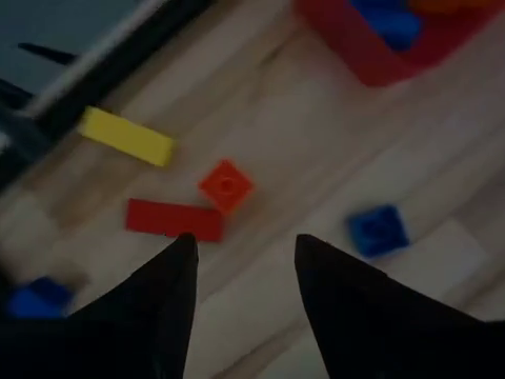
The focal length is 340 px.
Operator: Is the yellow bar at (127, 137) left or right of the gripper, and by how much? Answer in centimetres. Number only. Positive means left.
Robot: 8.2
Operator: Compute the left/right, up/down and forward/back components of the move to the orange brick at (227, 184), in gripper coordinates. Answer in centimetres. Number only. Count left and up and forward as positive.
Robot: 0.4, -2.6, 14.4
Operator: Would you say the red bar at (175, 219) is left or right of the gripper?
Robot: left
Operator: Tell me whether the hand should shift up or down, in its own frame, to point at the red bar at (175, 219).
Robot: down
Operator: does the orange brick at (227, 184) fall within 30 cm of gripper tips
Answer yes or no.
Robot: Yes.
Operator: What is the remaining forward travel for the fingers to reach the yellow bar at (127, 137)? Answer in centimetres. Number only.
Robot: 16.7
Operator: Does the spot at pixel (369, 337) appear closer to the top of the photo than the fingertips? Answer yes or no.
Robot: No.
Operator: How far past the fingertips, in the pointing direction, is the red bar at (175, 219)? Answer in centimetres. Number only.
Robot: 14.2
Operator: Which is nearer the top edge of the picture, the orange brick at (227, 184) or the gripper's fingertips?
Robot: The orange brick at (227, 184).
